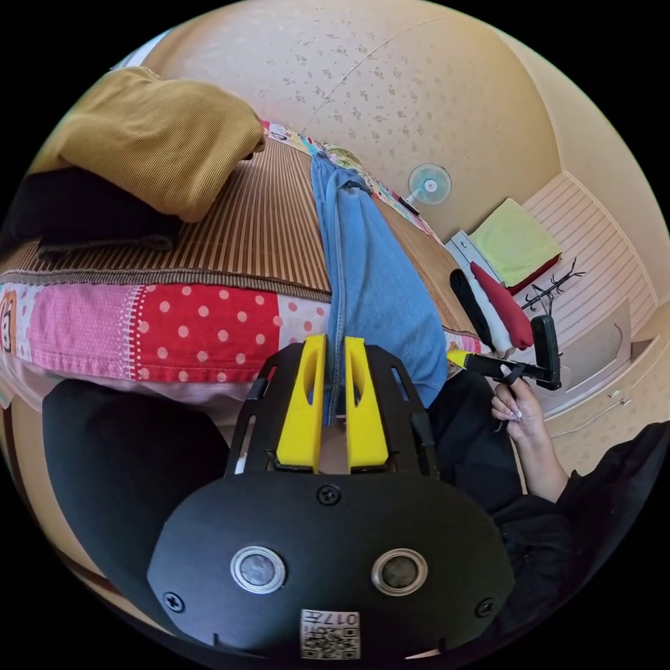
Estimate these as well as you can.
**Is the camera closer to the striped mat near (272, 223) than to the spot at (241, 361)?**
No

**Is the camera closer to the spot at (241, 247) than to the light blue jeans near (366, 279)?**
Yes

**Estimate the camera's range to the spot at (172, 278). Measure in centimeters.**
13.0

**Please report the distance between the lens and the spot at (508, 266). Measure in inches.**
63.1

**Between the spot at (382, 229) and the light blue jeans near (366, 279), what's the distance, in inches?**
11.2

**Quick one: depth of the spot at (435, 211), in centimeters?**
166.3

